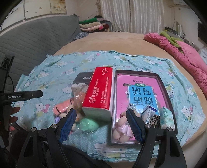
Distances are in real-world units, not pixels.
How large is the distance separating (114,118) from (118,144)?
0.086 metres

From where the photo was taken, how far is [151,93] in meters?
0.290

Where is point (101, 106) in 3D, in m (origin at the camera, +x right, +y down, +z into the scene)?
(-0.002, 0.043, 0.188)

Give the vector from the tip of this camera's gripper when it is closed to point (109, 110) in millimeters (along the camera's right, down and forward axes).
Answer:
(16, 16, 57)

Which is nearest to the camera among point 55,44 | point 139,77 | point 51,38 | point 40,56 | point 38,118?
point 38,118

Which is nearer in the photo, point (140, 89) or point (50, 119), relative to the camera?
point (50, 119)

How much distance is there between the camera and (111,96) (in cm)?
21.9

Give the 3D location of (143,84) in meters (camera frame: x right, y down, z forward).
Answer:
(0.188, -0.017, 0.326)

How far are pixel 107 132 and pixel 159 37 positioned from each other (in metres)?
1.139

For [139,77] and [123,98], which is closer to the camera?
[123,98]

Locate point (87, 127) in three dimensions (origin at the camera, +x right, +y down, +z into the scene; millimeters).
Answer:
(-40, 109, 201)

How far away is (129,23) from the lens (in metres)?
1.882

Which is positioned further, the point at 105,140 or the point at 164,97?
the point at 164,97

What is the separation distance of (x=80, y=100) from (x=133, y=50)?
630 mm

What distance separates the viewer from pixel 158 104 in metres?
0.250

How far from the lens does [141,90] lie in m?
0.308

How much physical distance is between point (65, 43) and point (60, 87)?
40.40 inches

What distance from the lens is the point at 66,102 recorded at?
0.847 feet

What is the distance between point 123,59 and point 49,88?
489 mm

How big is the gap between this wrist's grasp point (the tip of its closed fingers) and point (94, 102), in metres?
0.070

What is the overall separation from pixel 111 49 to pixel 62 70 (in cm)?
44.2

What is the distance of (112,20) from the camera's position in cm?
189.6

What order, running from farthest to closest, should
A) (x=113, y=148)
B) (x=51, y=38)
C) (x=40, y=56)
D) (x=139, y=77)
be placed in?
(x=51, y=38) > (x=40, y=56) > (x=139, y=77) > (x=113, y=148)

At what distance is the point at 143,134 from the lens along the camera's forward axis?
63 millimetres

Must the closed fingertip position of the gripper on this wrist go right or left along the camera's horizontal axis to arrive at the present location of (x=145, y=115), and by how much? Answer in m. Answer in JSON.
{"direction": "right", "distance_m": 0.122}

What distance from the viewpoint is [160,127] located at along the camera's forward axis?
174 mm

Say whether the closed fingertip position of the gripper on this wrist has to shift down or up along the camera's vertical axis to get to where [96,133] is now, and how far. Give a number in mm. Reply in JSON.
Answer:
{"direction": "down", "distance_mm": 101}
